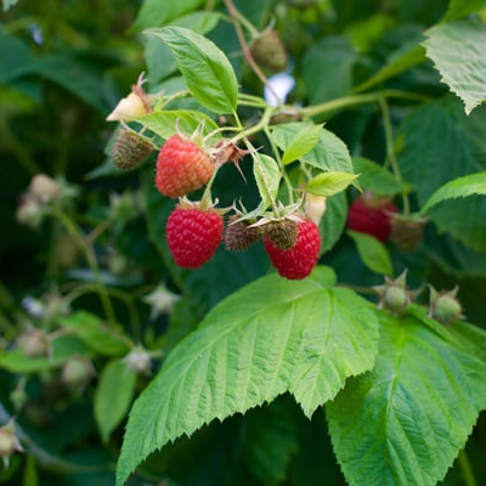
- What's the additional depth of the green leaf at (467, 158) compared with the ripe raspberry at (182, 167)? Answer in cm. Leave out the unit.
= 10.4
- What is the distance between the camera and the unripe green raspberry at (130, 150)? Answer in cm. Leave out the unit.
= 44.8
- Of the spot at pixel (458, 47) and the spot at pixel (50, 13), which lies nearer to the camera?
= spot at pixel (458, 47)
- What's the depth to the spot at pixel (55, 256)? Answer in cm. Leave out the unit.
= 68.8
- What's the camera depth reading for the spot at pixel (248, 342)? Answer in cm. Leave out the unit.
= 45.6
